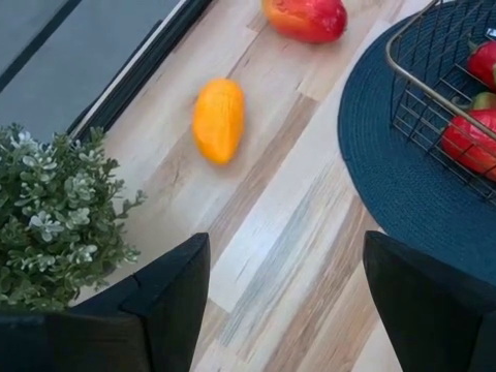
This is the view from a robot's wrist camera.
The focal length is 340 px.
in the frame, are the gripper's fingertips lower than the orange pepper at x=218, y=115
Yes.
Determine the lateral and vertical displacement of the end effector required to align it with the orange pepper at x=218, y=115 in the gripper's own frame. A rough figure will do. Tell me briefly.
Just 53 mm left and 5 mm up.
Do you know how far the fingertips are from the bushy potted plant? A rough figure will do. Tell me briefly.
About 205 mm straight-line.
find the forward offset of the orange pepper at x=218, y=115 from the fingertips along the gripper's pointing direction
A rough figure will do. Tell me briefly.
289 mm ahead.
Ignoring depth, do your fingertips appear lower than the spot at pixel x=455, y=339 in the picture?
No.
